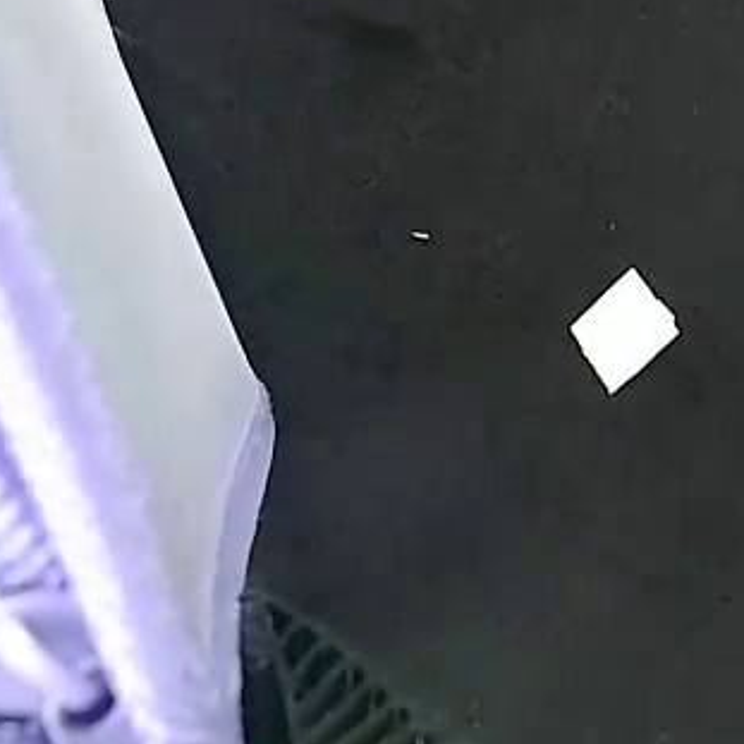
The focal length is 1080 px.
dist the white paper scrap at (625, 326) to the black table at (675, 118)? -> The distance separating the white paper scrap at (625, 326) and the black table at (675, 118) is roughly 0.052 m.
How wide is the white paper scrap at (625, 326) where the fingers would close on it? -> To fit around the white paper scrap at (625, 326), the fingers should spread 0.025 m.
